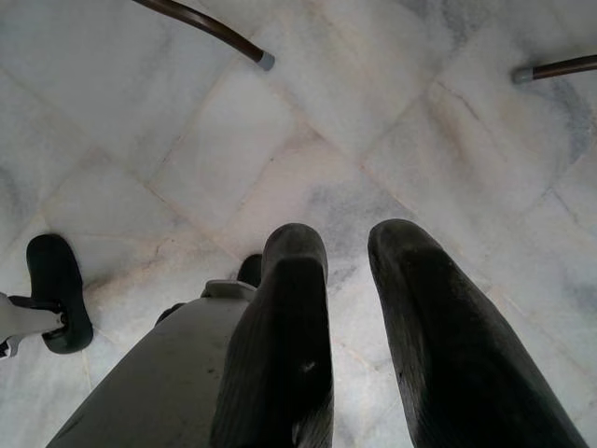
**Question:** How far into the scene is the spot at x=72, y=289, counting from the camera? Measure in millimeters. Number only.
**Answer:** 595

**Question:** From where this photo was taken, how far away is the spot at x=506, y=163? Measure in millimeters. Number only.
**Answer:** 643

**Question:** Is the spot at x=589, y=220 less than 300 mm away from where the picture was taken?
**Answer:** no

